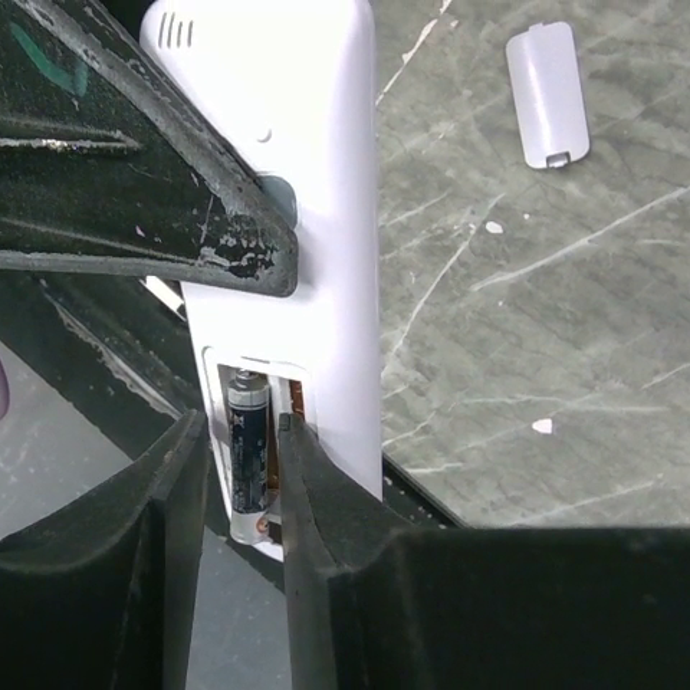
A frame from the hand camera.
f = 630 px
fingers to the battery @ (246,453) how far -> 0.8 cm
